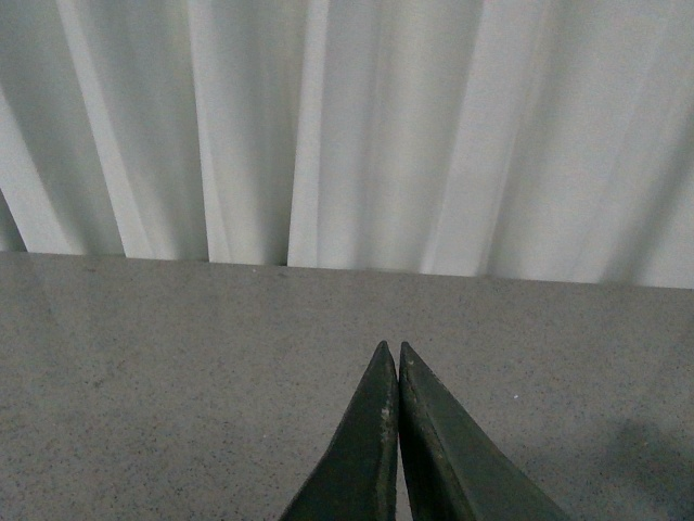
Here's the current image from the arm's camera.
Prompt: What is the depth value of the surface at (545, 418) in centimeters? Just the number.
Response: 43.1

Prompt: Answer this for the image: the surface at (407, 29) closer to the camera than the surface at (175, 210)?
Response: yep

Prompt: Tell me how far into the scene the surface at (131, 202) sits, measured from the camera. Give it in centimeters. Just the number.
Response: 59.5

